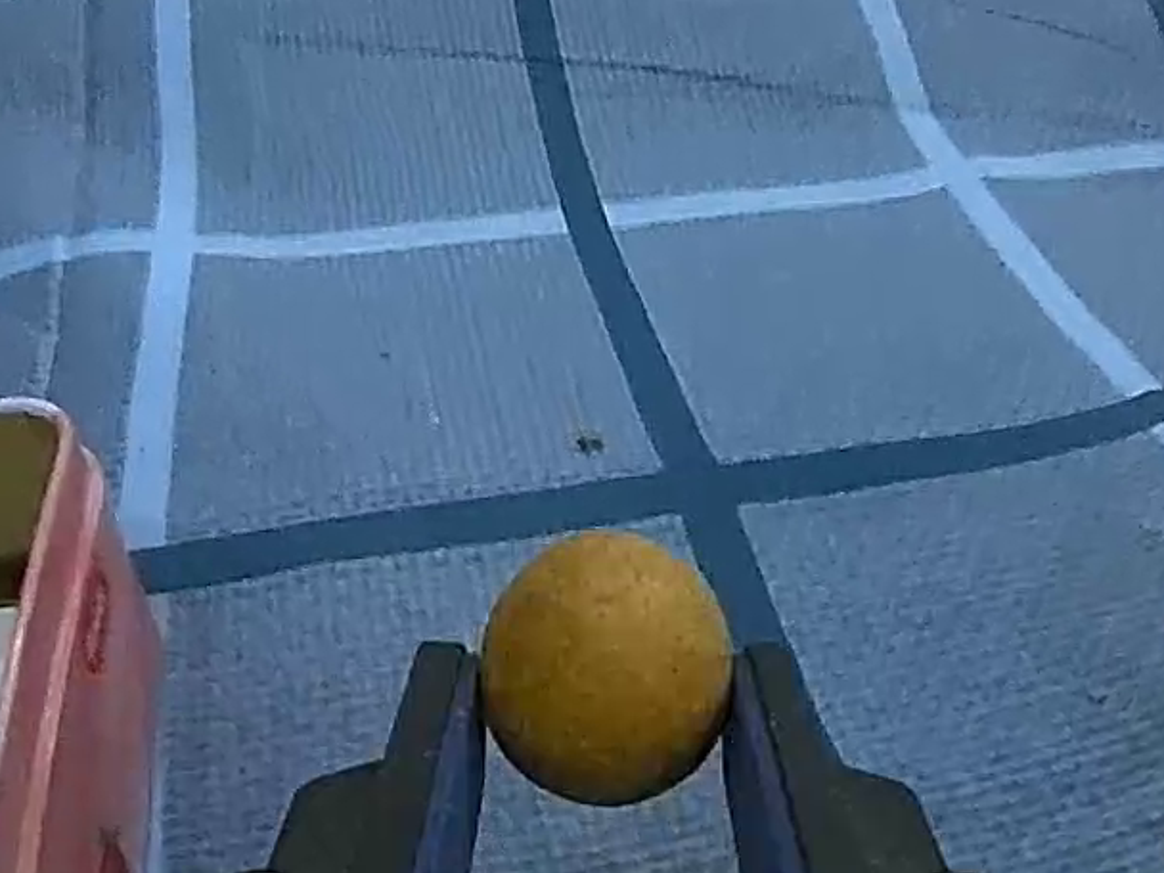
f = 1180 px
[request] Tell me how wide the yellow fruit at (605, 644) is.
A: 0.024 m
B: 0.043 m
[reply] A: 0.024 m
